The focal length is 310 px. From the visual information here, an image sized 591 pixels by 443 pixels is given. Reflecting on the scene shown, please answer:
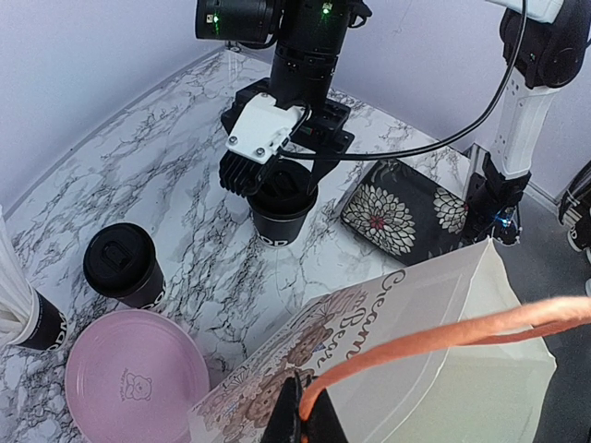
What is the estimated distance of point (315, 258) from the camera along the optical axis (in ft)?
1.497

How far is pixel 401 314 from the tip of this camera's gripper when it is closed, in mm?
80

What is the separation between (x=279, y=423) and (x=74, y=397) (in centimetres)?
39.3

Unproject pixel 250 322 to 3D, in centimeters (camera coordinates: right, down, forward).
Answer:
(-6.7, 12.5, 39.5)

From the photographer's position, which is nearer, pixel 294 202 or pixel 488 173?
pixel 294 202

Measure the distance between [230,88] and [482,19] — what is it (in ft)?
1.863

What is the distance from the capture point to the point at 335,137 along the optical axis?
0.282 metres

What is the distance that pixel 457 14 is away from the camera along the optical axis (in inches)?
18.70

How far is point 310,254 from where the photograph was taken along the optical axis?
1.509 feet

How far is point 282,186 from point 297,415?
1.027 ft

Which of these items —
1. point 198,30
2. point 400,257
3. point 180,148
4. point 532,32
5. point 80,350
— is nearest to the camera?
point 198,30

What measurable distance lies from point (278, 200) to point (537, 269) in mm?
539

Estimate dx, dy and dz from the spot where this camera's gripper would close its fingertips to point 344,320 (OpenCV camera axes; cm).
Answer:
(2.6, 0.4, 9.3)

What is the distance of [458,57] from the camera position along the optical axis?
0.544 meters

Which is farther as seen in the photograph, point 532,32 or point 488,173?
point 488,173

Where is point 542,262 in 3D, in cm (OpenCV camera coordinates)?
(50.4, 7.2, 51.4)

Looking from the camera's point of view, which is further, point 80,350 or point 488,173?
point 488,173

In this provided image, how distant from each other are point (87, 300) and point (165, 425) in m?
0.210

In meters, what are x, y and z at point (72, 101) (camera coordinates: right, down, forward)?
(-0.454, -0.250, 0.470)

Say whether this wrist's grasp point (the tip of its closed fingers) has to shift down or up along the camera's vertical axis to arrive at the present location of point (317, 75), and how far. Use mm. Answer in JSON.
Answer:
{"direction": "up", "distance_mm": 181}

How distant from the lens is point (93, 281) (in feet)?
0.917

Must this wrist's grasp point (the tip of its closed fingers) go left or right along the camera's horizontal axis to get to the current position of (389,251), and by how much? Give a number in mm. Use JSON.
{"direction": "right", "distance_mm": 132}

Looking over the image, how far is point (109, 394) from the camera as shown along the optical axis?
309 mm

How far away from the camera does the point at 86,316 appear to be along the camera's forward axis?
0.360m

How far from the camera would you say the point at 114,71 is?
525mm

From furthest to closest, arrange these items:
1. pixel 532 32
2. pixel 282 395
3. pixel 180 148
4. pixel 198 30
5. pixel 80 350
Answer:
pixel 180 148 → pixel 80 350 → pixel 532 32 → pixel 198 30 → pixel 282 395

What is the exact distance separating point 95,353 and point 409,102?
2.645ft
